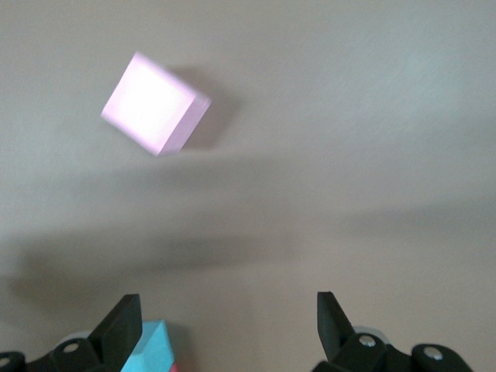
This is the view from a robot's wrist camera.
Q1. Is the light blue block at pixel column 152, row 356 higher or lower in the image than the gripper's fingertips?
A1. lower

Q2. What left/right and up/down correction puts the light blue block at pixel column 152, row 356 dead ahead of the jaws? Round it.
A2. 10 cm to the left, then 15 cm down

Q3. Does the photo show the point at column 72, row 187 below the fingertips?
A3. no

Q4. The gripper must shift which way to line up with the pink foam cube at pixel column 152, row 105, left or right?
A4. left

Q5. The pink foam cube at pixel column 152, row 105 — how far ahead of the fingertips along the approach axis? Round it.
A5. around 10 cm

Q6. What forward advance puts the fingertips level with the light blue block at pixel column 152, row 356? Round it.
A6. around 15 cm

